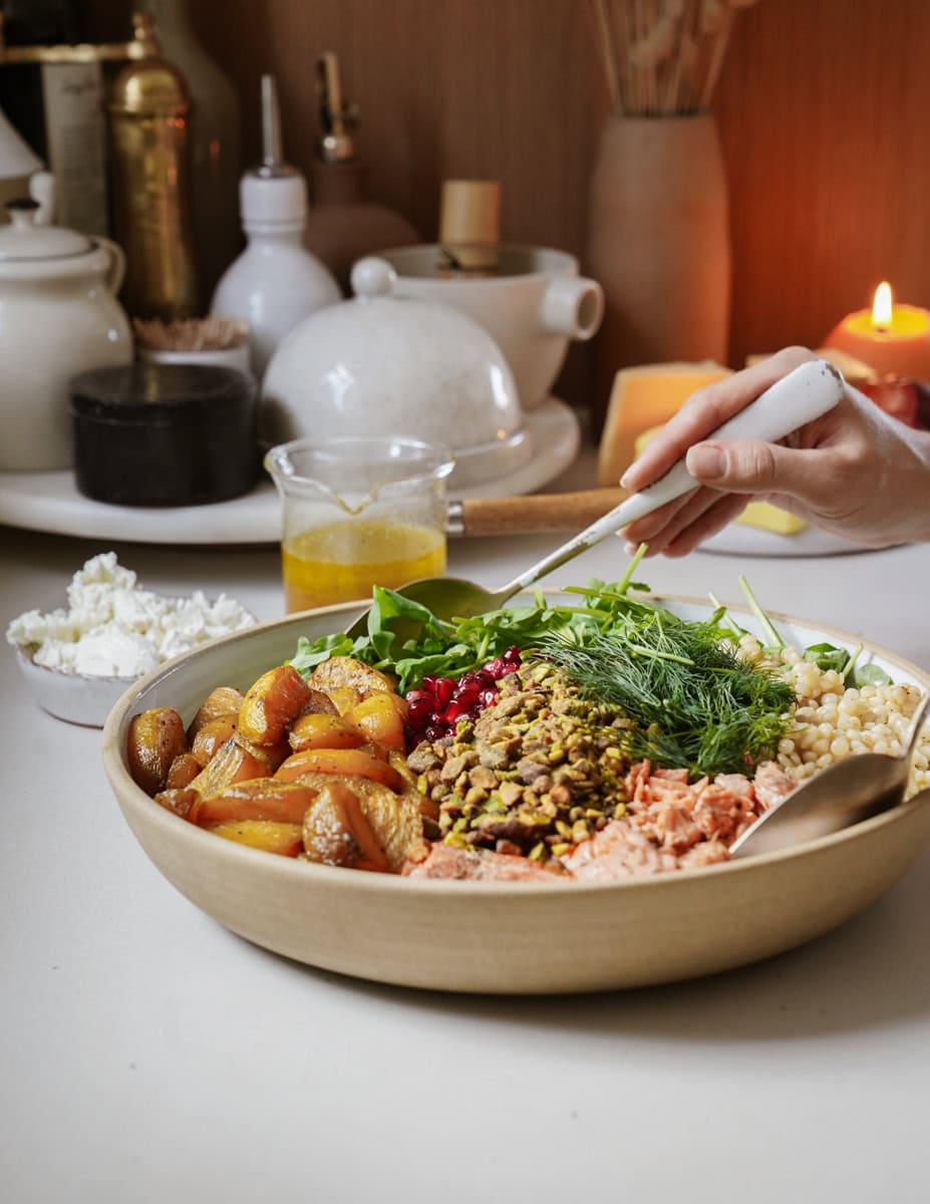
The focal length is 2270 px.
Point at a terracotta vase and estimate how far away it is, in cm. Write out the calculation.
Pixel: (658, 246)
Endpoints: (598, 428), (665, 118)
Size in the image = sqrt((665 - 598)**2 + (428 - 118)**2) = 317 px
Actual size ~ 21.2 cm
Distance from the camera = focal length * actual size / size in the image = 2270 * 21.2 / 317 = 151.8 cm
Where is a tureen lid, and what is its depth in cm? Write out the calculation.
Pixel: (396, 378)
Endpoints: (278, 347), (522, 414)
Size in the image = sqrt((522 - 278)**2 + (414 - 347)**2) = 253 px
Actual size ~ 14.8 cm
Distance from the camera = focal length * actual size / size in the image = 2270 * 14.8 / 253 = 132.8 cm
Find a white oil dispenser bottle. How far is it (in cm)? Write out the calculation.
Pixel: (274, 248)
Endpoints: (259, 378), (274, 79)
Size in the image = sqrt((274 - 259)**2 + (378 - 79)**2) = 299 px
Actual size ~ 18.8 cm
Distance from the camera = focal length * actual size / size in the image = 2270 * 18.8 / 299 = 142.7 cm
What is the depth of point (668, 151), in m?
1.48
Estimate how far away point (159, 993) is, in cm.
93.4
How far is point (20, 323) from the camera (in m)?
1.32
